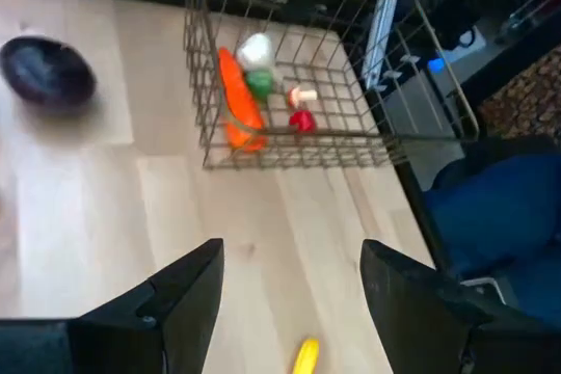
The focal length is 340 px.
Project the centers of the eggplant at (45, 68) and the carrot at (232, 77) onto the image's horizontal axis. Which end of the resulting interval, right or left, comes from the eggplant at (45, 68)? Left
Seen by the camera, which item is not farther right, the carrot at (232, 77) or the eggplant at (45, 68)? The eggplant
